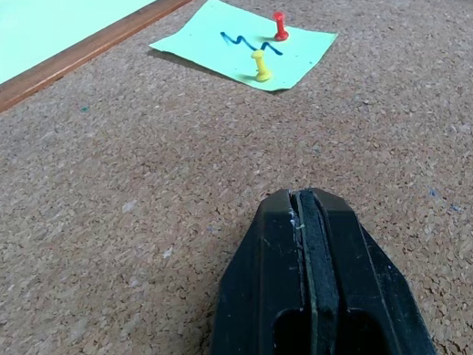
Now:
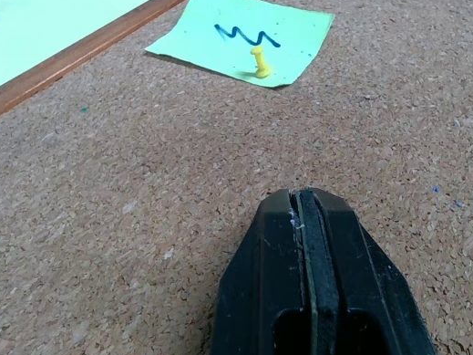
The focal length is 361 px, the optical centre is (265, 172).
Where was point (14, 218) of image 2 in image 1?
[12, 215]
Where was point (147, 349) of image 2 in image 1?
[145, 347]
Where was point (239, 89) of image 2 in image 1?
[239, 92]
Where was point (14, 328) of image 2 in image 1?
[11, 325]
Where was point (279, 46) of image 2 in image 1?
[281, 54]
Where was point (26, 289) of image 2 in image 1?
[24, 286]
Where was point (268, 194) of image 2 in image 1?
[267, 195]
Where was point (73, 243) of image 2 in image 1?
[72, 241]
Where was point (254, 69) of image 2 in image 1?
[255, 73]
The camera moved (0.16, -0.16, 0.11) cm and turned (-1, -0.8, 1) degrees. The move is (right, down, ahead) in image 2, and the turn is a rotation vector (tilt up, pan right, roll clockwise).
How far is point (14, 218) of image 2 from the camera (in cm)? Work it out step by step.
Same point in image 1: (12, 215)
Lens distortion: too large to triangulate
Depth ≈ 11.8 cm
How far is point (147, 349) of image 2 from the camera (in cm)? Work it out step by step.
Same point in image 1: (145, 347)
Lens distortion: small
Without the rotation = (145, 347) rotated by (1, 0.8, -1) degrees = (155, 341)
Parallax in x = 155 - 147 = 8 px, too small to triangulate
Depth ≈ 8.7 cm
